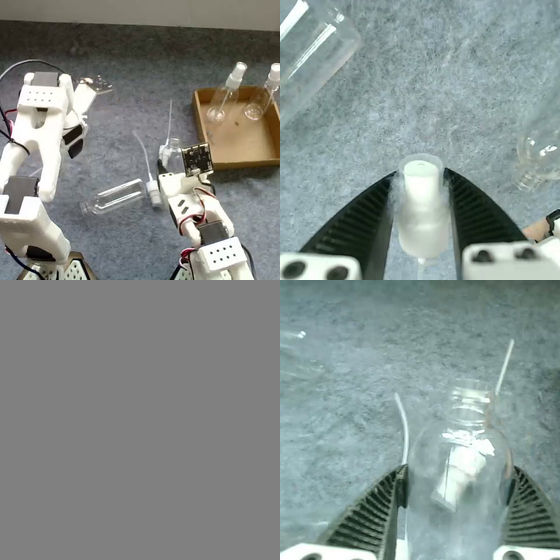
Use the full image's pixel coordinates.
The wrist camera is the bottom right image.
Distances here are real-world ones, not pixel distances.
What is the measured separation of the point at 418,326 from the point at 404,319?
20 mm

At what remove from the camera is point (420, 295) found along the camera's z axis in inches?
12.06

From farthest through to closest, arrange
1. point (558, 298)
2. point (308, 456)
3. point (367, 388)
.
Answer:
point (558, 298)
point (367, 388)
point (308, 456)

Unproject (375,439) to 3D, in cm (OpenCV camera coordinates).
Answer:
(-3.4, 1.5, 20.6)

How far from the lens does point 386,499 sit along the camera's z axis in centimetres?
10.0

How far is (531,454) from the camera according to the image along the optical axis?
183 millimetres

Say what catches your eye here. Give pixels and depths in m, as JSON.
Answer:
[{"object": "held bottle", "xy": [456, 449], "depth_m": 0.095}]

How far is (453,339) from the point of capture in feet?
0.850

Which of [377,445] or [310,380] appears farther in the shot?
[310,380]

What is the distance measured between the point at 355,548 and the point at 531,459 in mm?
143

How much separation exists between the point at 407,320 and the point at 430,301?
0.040 m

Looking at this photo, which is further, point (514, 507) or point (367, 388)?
point (367, 388)

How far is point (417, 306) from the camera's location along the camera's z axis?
0.968 feet

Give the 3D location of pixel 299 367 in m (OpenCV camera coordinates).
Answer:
(-0.112, -0.049, 0.259)

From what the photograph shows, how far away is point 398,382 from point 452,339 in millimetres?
73

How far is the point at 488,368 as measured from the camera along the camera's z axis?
0.233 m

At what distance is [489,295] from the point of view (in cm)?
29.3

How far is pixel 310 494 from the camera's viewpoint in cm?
18.8
